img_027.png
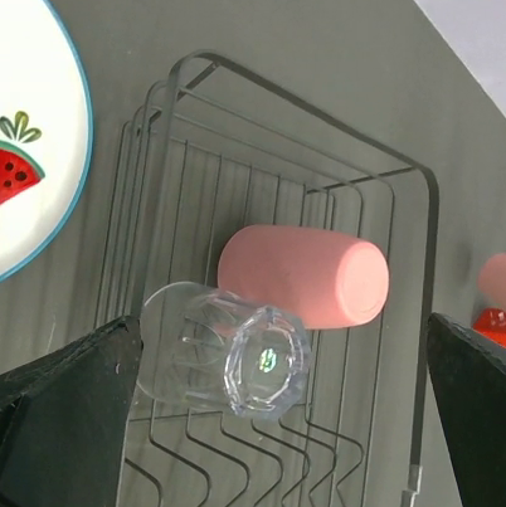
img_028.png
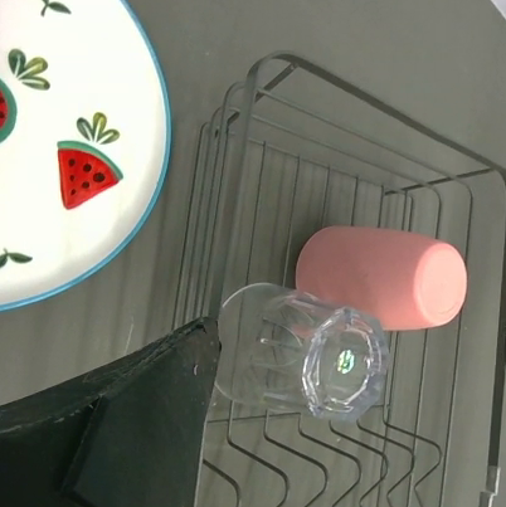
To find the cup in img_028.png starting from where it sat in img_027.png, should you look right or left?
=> Right
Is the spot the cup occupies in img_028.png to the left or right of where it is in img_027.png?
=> Right
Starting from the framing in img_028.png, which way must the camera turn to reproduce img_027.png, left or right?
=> Right
